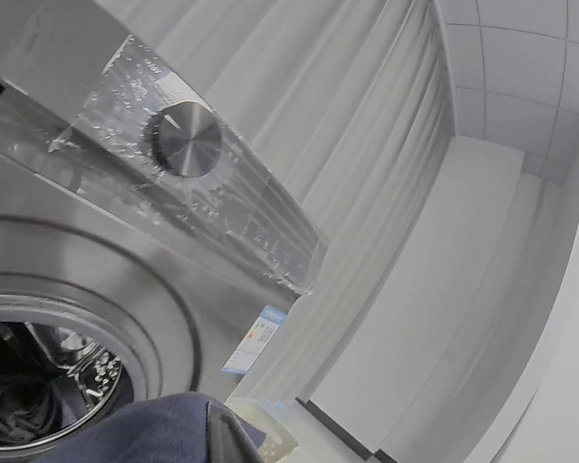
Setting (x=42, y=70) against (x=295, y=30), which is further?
(x=295, y=30)

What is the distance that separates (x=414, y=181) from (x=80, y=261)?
7.726ft

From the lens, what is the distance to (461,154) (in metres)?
2.600

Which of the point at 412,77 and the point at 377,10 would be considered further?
the point at 412,77

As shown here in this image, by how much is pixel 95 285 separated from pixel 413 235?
2.640m

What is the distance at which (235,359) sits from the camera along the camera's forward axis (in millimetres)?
394

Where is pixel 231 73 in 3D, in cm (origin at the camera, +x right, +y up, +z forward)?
(-15.2, 48.4, 84.3)

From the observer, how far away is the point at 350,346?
7.885 feet

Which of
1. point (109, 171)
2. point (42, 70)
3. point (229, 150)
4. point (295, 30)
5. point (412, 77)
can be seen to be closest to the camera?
point (42, 70)

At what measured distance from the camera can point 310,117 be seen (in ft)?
3.831

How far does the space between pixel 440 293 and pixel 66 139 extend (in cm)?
261.6

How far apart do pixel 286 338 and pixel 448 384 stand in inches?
57.21

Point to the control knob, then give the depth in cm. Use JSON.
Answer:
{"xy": [183, 137], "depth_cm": 21.6}

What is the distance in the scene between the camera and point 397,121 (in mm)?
1723

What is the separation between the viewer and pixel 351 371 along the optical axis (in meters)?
2.323

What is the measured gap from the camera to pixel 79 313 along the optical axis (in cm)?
20.3

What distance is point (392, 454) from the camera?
6.693 ft

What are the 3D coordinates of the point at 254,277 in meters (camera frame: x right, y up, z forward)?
(-0.041, -0.056, 0.357)
